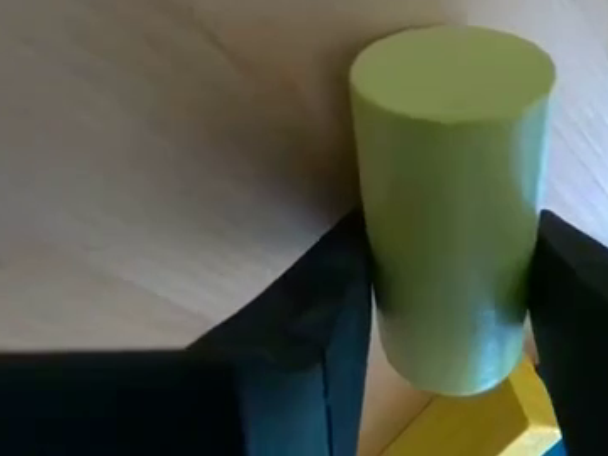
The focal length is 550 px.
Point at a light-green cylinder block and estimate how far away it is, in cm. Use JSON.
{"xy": [453, 195], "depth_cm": 7.6}
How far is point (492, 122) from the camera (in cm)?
6.9
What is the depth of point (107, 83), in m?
0.08
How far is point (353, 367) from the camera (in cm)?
8.1
